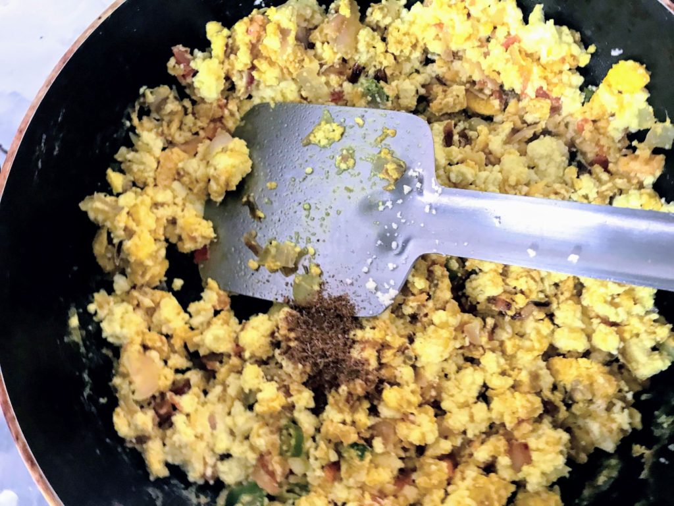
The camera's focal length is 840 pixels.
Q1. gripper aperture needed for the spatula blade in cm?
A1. 8.4 cm wide.

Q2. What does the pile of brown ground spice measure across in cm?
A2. Just about 3.0 cm.

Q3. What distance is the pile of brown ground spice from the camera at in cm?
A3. That's 29.0 cm.

